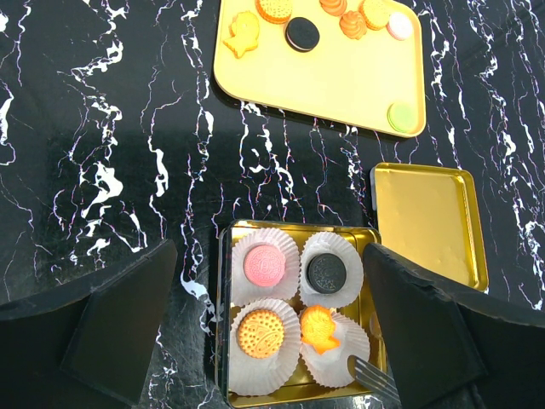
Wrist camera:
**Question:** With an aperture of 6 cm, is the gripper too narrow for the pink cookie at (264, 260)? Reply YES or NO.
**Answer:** NO.

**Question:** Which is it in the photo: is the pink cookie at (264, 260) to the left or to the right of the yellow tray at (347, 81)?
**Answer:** Left.

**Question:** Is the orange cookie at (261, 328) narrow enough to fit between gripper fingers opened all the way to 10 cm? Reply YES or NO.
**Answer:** YES.

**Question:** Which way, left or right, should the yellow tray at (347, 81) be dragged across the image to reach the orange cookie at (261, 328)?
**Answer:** Left.

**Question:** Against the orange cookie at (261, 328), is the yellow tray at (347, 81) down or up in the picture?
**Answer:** Up.

